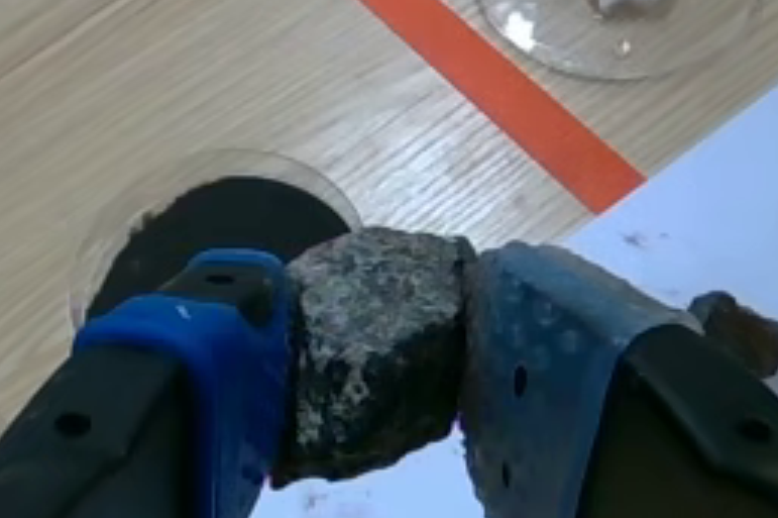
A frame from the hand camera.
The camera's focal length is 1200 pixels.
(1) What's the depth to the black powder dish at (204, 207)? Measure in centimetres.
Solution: 35.7cm, roughly.
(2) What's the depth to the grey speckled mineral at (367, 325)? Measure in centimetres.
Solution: 13.8cm, roughly.
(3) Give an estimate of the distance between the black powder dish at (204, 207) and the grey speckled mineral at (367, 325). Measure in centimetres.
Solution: Close to 22.4cm.
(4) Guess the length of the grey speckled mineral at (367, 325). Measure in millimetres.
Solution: 29mm, roughly.
